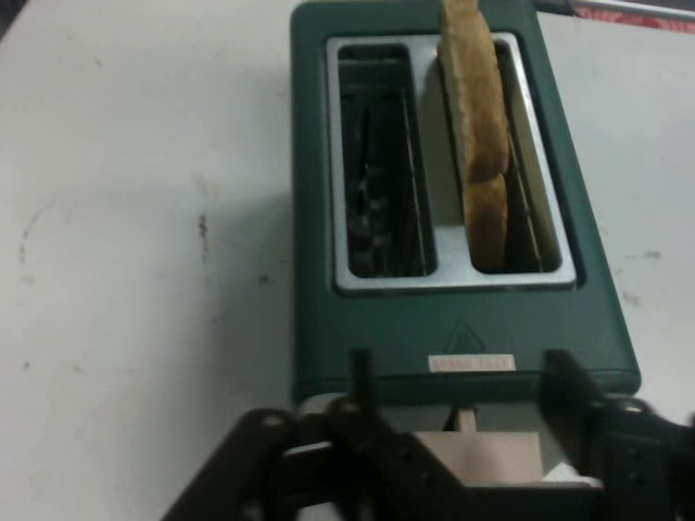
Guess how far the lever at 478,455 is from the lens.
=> Roughly 22.8cm
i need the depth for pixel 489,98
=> Roughly 23.3cm
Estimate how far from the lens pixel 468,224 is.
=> Roughly 26.2cm
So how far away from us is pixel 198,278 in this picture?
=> Roughly 43.3cm
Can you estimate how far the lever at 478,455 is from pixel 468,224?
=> Roughly 8.9cm
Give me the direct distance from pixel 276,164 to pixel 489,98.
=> Roughly 27.4cm
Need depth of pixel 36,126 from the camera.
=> Roughly 50.1cm
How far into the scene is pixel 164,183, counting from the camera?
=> Roughly 47.5cm
